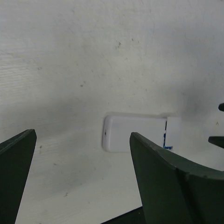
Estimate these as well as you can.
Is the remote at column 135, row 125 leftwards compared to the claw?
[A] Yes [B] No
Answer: B
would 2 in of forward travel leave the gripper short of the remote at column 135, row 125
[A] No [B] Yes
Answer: B
